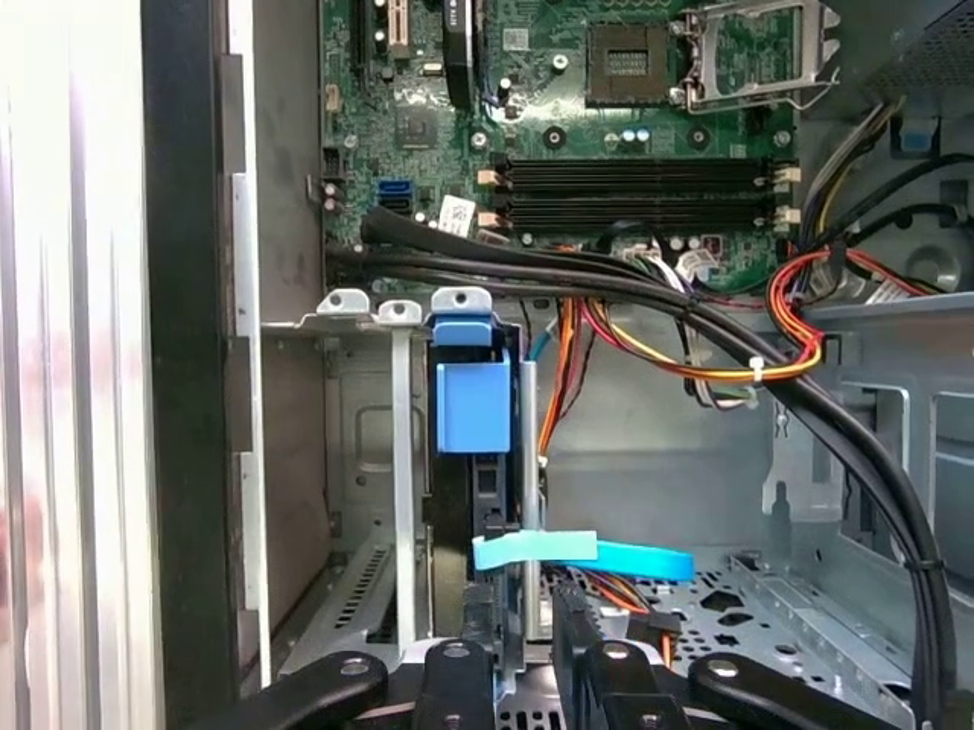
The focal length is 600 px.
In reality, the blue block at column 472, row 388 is 2.1 cm wide.
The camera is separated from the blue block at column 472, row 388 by 17.6 cm.
